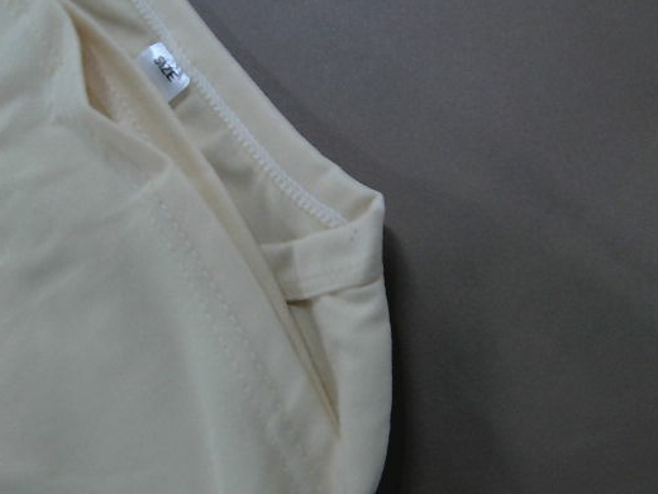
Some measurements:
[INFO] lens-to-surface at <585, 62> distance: 17.1 centimeters.
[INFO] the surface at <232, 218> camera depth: 18.0 centimeters.
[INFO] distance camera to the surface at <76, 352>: 18.7 centimeters.
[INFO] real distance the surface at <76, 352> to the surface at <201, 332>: 4.5 centimeters.
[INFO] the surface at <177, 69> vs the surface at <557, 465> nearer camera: The surface at <557, 465>.
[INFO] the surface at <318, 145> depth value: 18.4 centimeters.
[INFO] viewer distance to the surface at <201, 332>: 17.8 centimeters.
